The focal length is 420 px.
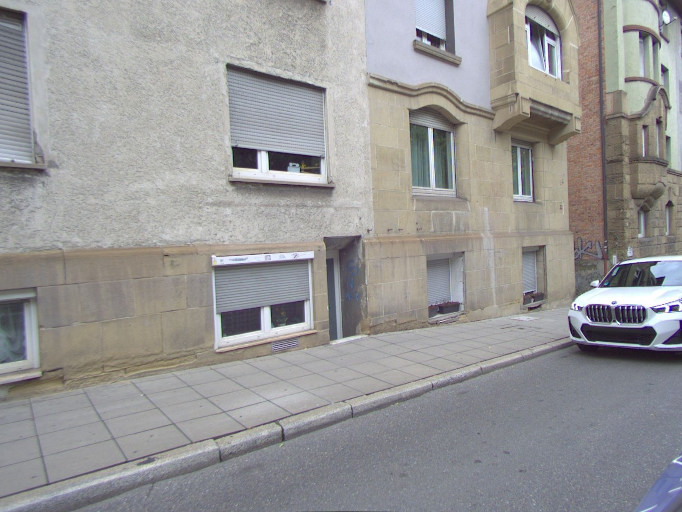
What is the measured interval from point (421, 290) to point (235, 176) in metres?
4.56

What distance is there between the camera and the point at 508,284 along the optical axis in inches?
436

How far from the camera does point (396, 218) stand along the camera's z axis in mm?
8567

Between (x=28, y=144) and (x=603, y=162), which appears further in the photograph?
(x=603, y=162)

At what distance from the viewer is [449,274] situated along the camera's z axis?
10189 millimetres

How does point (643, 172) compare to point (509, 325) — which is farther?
point (643, 172)

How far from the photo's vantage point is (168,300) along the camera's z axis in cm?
571

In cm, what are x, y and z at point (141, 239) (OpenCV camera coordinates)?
(-261, -21, 556)

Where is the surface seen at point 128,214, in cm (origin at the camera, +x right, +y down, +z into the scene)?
(-272, -51, 547)

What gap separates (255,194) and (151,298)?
2.09 meters

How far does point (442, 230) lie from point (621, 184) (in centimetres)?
1181

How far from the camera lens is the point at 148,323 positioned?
554 cm

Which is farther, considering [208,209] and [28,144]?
[208,209]

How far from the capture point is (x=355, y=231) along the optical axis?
25.7ft

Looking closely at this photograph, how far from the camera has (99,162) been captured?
5.25 m

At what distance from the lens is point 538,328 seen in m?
8.99

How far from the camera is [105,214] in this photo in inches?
209

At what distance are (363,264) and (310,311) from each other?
4.71 ft

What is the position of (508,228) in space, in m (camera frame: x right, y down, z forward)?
(4.52, -0.73, 11.33)

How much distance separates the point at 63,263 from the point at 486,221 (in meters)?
8.93

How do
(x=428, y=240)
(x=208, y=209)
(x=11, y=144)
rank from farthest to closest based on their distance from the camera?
(x=428, y=240)
(x=208, y=209)
(x=11, y=144)

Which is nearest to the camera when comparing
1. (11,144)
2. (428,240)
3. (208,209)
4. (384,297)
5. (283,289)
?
(11,144)

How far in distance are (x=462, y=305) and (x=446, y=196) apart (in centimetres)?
253
